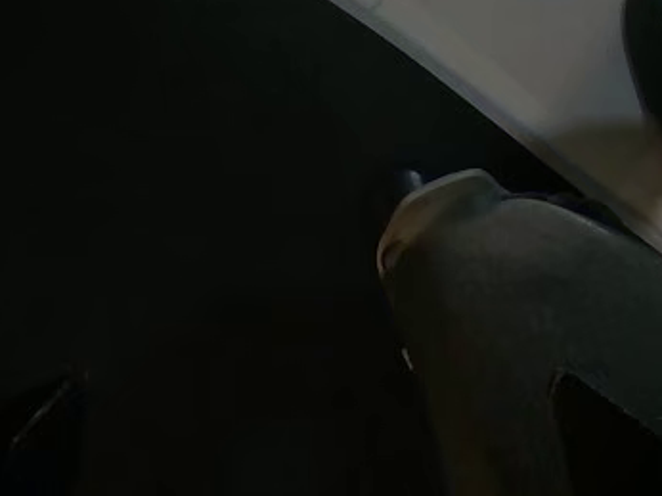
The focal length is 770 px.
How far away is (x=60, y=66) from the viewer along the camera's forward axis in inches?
21.61

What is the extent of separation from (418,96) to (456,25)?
5.5cm

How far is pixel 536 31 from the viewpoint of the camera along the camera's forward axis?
56.8 cm

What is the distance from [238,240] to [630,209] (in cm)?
29.2

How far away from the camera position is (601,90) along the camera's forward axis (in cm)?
57.6

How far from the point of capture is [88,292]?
0.576m

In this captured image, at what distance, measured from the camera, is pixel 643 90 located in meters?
0.577

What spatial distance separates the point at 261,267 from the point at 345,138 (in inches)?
4.43

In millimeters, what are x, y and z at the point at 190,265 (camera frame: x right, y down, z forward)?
(-107, 13, 577)

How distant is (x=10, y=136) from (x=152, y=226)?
0.122 m

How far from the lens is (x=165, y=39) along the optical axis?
1.806 ft

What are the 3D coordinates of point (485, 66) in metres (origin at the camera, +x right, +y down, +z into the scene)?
(0.108, -0.128, 0.569)

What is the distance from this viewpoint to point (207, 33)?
1.810 feet

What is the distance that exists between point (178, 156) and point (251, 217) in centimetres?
6.9

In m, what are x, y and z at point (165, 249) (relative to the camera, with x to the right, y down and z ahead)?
(-0.125, 0.002, 0.574)

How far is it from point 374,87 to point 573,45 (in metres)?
0.143

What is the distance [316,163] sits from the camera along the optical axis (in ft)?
1.868

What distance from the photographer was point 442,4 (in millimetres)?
562
